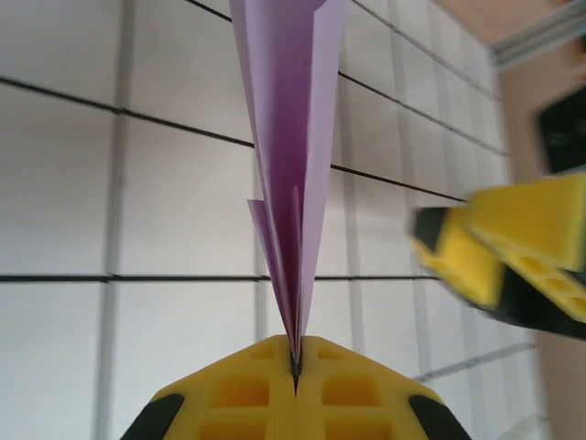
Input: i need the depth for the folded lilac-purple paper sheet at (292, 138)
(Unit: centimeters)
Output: roughly 9.2 centimetres
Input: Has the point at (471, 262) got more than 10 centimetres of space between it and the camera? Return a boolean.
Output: true
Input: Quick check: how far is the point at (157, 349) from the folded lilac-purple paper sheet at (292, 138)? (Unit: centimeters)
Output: roughly 17.0 centimetres
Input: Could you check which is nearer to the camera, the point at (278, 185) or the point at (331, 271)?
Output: the point at (278, 185)
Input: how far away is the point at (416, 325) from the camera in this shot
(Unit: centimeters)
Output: roughly 37.2 centimetres
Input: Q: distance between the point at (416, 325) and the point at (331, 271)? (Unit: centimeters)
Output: roughly 13.1 centimetres
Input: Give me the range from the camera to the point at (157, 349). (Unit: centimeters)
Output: roughly 20.9 centimetres
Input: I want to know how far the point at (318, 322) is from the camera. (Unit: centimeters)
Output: roughly 28.9 centimetres
